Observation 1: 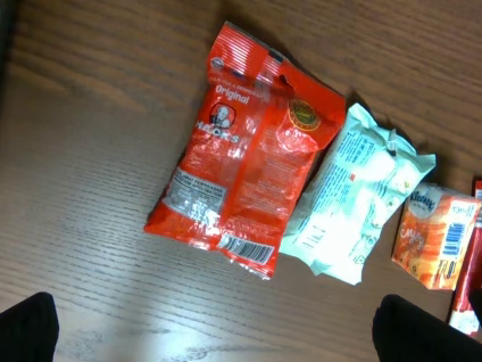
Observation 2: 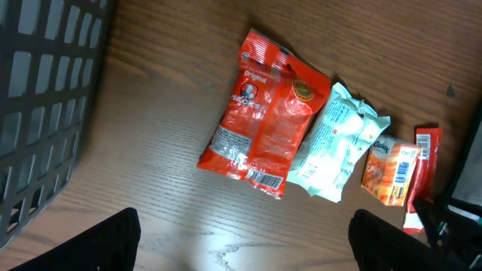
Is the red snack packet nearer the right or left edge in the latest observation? right
